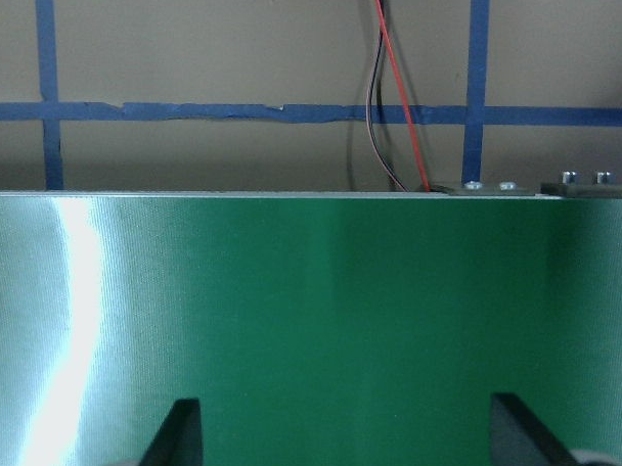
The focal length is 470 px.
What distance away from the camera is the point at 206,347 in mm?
210

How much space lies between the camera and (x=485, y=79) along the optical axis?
0.844 ft

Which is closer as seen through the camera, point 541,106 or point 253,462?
point 253,462

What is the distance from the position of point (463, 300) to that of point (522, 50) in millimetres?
146

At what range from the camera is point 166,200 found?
19.8 cm

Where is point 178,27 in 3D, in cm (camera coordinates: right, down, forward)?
(-7.2, -11.2, 25.6)

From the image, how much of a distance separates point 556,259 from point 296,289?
0.111 m

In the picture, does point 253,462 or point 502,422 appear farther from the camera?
point 253,462

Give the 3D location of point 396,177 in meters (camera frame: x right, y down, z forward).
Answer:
(0.045, -0.030, 0.251)

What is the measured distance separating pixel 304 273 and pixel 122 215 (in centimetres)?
8.1

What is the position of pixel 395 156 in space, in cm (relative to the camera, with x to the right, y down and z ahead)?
(4.7, -4.3, 26.5)

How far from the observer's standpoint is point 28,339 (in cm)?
21.1

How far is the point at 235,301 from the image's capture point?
206 mm

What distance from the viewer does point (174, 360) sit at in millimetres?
211

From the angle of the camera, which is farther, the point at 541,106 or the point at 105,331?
the point at 541,106

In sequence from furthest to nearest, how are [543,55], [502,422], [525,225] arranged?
[543,55] → [525,225] → [502,422]

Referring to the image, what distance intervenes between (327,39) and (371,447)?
0.680ft

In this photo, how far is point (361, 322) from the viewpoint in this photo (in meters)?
0.207

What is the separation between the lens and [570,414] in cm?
21.2

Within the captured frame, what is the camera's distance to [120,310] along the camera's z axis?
0.208 meters

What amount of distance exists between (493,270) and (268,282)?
0.097 metres

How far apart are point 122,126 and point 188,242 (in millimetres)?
105

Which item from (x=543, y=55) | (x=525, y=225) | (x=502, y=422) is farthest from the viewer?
(x=543, y=55)
